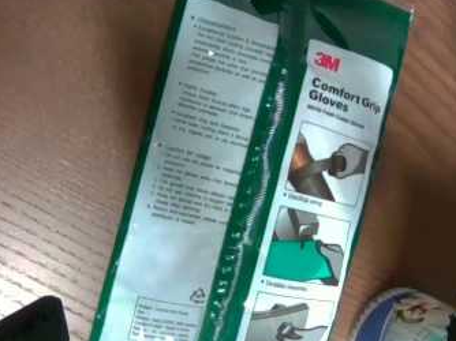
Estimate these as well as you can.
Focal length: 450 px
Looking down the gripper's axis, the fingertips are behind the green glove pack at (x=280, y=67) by 0.168 metres.
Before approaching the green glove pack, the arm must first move 0.012 metres to the right and 0.014 metres up.
